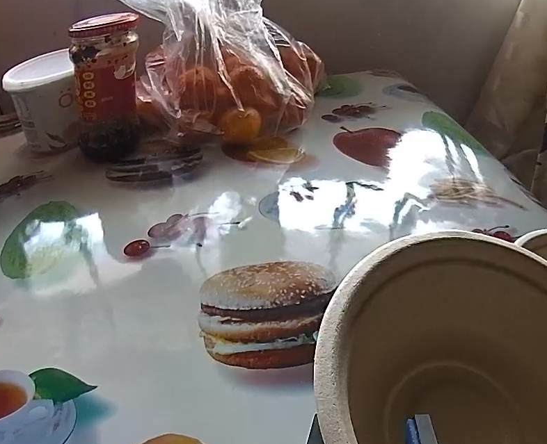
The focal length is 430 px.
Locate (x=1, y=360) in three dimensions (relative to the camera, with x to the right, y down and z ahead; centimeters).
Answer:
(-17.4, 7.1, 21.8)

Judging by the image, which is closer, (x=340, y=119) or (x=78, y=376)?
(x=78, y=376)

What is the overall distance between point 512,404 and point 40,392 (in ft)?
0.801

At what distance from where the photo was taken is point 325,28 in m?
0.602

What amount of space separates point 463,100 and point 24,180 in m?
0.693

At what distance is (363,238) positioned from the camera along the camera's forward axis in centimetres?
31.4

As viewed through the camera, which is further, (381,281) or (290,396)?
(290,396)

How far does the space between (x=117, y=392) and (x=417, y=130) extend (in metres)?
0.404

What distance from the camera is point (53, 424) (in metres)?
0.190

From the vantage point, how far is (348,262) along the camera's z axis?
0.959 feet

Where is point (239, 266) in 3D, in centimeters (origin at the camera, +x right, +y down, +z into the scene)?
(-2.3, 2.9, 28.5)

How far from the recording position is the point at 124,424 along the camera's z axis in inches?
7.62

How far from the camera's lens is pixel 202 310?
0.255 m

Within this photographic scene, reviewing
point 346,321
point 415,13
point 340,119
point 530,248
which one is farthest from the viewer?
point 415,13

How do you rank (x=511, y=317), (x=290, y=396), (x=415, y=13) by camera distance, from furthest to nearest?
(x=415, y=13), (x=290, y=396), (x=511, y=317)

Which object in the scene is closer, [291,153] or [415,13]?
[291,153]

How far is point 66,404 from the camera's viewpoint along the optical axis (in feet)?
0.656

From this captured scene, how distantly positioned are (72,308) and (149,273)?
0.057 m

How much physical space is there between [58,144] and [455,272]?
410mm

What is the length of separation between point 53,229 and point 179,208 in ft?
0.349

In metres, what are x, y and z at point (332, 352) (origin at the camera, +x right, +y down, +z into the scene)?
(0.015, 0.035, 0.110)

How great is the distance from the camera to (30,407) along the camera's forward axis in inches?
7.71

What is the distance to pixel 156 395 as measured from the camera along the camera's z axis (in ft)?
0.681
